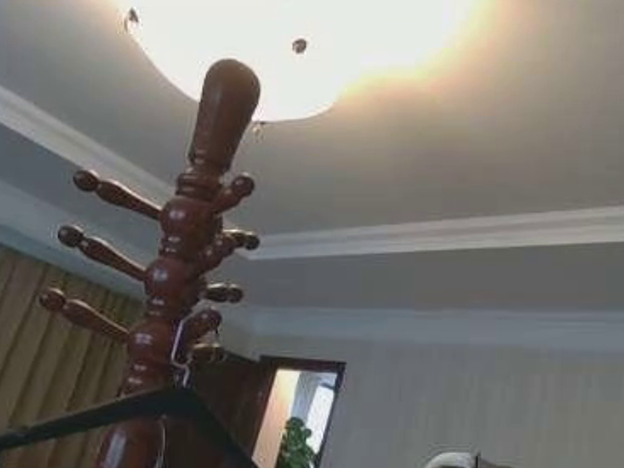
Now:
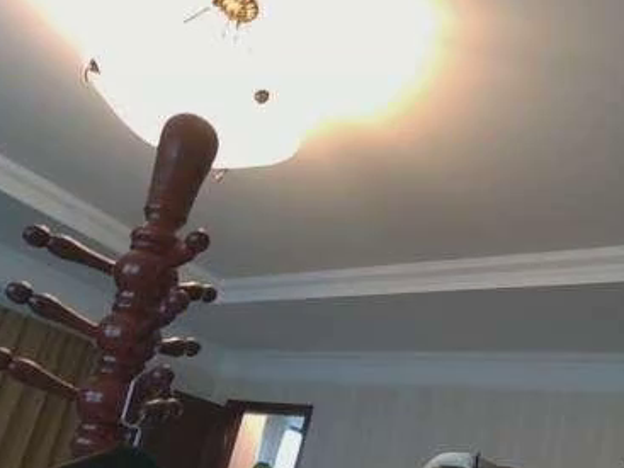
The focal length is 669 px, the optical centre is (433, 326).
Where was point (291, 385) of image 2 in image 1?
[324, 342]
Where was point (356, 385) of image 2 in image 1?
[388, 342]
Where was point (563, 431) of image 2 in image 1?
[595, 391]
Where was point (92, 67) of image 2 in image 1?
[131, 16]
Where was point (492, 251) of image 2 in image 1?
[527, 207]
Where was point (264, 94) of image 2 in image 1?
[302, 43]
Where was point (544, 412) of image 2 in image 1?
[576, 372]
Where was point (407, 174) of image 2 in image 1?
[443, 128]
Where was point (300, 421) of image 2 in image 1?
[332, 377]
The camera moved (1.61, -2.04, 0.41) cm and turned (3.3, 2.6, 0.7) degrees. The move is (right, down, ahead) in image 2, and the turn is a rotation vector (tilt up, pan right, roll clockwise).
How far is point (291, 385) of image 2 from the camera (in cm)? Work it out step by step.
Match in image 1: (324, 342)
Lens distortion: small
Corrected for the turn = (324, 342) rotated by (-3.3, -2.6, -0.7) degrees = (293, 382)
Shift in y = 382 - 385 = -3 px, too small to triangulate
Depth ≈ 501.9 cm
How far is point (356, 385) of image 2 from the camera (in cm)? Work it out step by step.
Match in image 1: (388, 342)
Lens distortion: small
Corrected for the turn = (388, 342) rotated by (-3.3, -2.6, -0.7) degrees = (358, 382)
Shift in y = 382 - 385 = -3 px, too small to triangulate
Depth ≈ 468.0 cm
